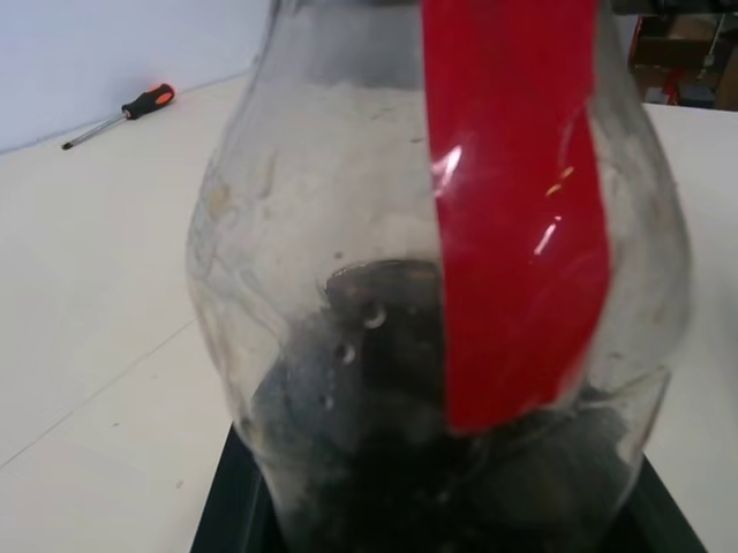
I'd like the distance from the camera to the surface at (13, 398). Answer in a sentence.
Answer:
It's roughly 223mm from the lens.
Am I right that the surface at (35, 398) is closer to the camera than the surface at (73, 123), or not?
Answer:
Yes
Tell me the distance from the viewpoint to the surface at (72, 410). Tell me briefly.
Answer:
216mm, roughly.
